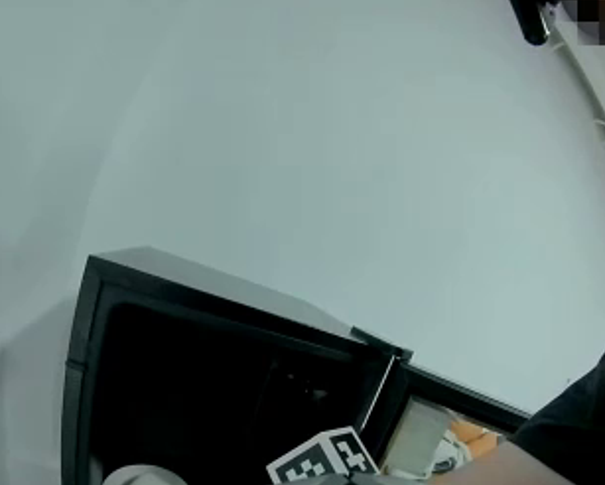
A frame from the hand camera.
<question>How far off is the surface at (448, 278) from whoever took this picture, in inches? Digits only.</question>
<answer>37.9</answer>
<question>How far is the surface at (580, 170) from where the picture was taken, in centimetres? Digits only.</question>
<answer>123.3</answer>
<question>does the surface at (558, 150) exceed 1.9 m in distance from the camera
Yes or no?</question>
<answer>No.</answer>
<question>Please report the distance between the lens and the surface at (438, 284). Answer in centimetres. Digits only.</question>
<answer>95.2</answer>
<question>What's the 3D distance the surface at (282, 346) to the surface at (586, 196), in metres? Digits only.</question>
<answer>1.869</answer>
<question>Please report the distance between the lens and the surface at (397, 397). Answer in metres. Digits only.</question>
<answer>0.315</answer>
